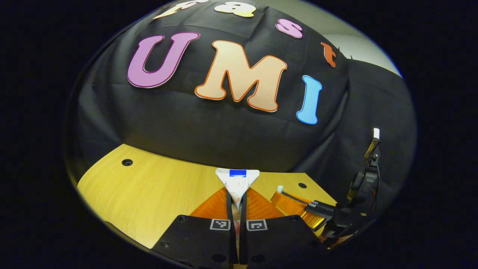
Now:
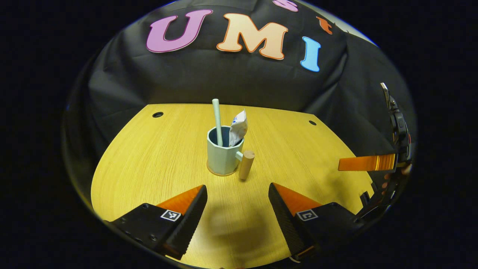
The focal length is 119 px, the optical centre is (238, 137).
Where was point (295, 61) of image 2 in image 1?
[291, 112]
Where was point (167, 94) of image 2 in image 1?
[140, 139]
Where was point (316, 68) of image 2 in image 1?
[314, 120]
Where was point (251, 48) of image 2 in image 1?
[238, 96]
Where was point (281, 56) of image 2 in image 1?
[273, 108]
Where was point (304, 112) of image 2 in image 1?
[295, 171]
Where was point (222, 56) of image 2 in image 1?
[201, 105]
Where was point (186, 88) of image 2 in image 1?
[159, 138]
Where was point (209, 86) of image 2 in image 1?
[185, 141]
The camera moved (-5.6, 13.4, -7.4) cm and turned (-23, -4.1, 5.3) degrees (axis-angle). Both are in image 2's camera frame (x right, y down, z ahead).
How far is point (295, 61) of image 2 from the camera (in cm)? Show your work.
Same point in image 1: (291, 112)
Lens distortion: too large to triangulate
Depth ≈ 46.0 cm
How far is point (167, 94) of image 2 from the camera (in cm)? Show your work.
Same point in image 1: (140, 139)
Lens distortion: too large to triangulate
Depth ≈ 49.0 cm
